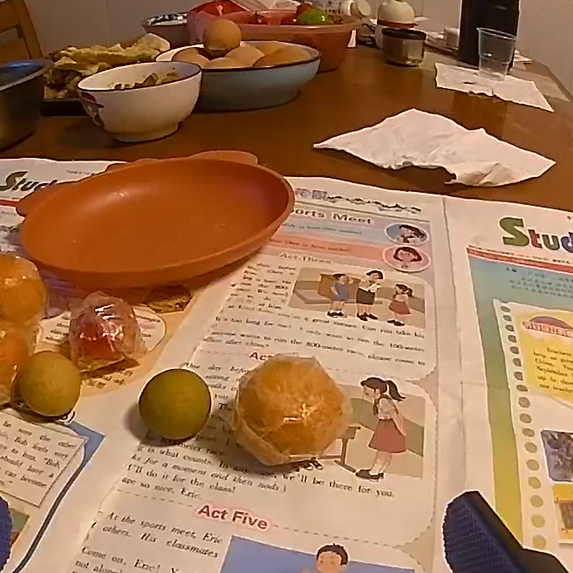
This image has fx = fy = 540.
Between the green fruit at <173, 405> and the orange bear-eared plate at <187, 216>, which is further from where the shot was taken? orange bear-eared plate
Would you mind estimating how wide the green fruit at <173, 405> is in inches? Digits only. 1.0
